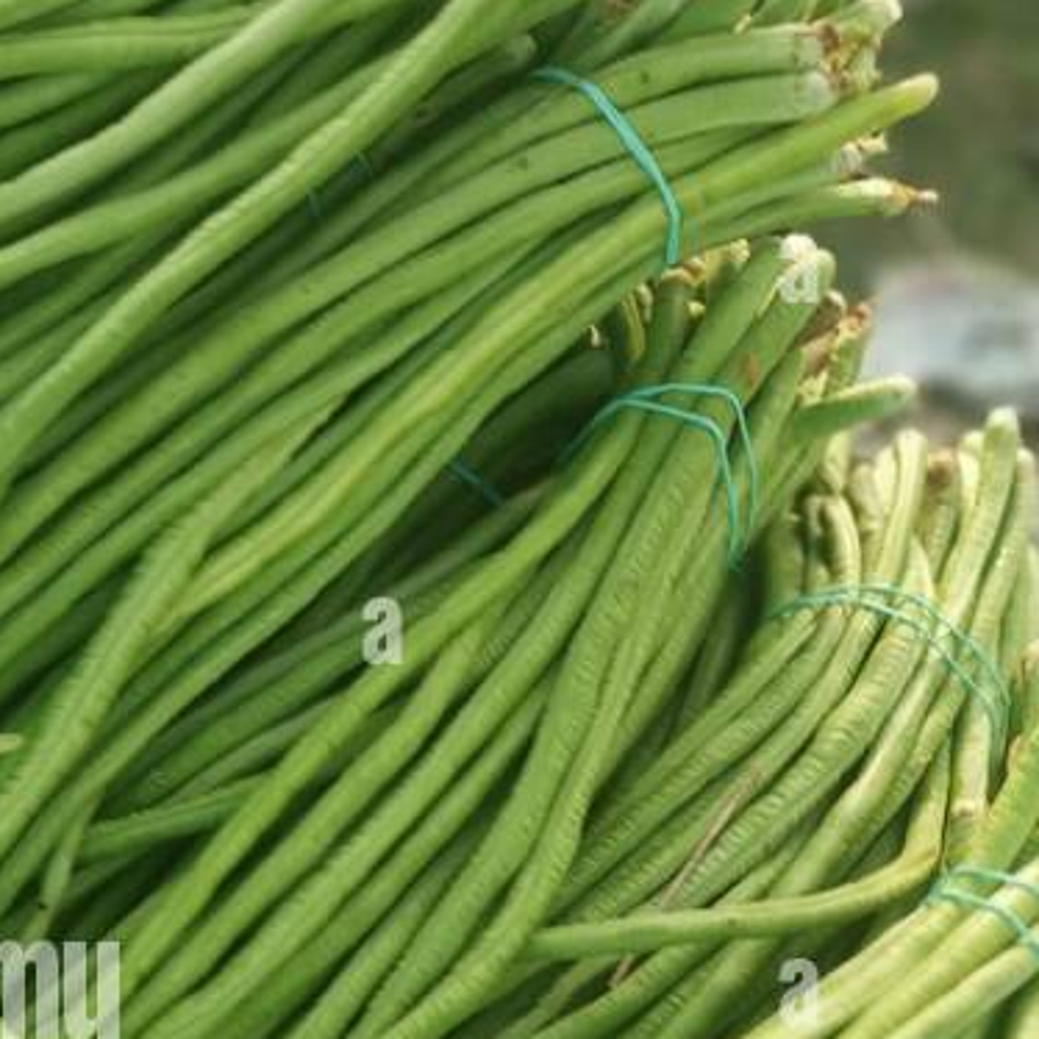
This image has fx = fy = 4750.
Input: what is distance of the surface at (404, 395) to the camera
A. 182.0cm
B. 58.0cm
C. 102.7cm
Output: C. 102.7cm
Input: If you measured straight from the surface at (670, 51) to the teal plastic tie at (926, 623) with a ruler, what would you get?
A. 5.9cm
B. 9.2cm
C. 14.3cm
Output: C. 14.3cm
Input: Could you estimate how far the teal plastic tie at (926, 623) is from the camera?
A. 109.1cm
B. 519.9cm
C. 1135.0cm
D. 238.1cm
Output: A. 109.1cm
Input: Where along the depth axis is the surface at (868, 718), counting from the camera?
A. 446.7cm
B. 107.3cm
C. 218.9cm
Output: B. 107.3cm
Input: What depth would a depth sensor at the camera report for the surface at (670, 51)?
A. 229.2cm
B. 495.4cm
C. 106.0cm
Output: C. 106.0cm
